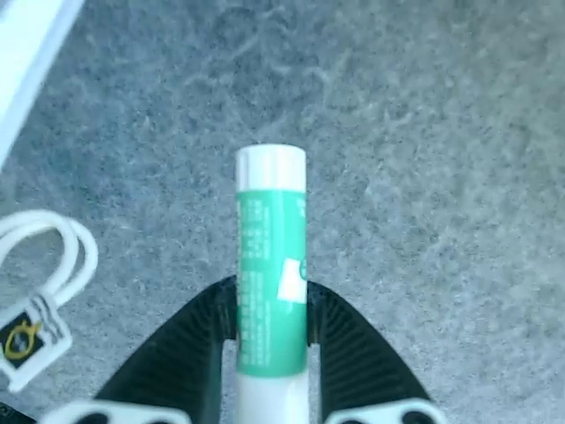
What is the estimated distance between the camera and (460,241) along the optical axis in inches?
8.15

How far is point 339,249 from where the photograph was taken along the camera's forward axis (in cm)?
20.8

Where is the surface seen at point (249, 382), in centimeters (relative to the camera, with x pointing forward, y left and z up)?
(11.0, 1.2, -4.7)

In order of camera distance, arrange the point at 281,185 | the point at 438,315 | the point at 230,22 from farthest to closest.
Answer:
the point at 438,315 > the point at 230,22 > the point at 281,185

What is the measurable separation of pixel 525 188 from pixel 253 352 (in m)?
0.161

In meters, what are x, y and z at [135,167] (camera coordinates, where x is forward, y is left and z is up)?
(0.192, 0.076, 0.022)

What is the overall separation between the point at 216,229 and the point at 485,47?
15.0 centimetres

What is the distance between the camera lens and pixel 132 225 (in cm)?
20.4

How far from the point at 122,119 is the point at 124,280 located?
86 mm

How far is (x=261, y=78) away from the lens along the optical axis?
0.178m

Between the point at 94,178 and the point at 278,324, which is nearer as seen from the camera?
the point at 278,324

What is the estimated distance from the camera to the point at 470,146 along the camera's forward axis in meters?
0.189

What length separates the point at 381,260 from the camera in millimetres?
211

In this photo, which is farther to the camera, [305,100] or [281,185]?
[305,100]

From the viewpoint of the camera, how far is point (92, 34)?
0.172 metres

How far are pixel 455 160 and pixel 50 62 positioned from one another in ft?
0.622

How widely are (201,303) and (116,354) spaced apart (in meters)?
0.156

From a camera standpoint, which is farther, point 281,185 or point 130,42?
point 130,42

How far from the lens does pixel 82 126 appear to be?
0.610 ft

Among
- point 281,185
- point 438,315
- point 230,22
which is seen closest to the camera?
point 281,185

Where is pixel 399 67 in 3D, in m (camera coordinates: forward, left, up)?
(0.176, -0.046, 0.064)

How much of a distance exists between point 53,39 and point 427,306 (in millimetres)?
224

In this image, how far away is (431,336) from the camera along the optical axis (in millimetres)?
229
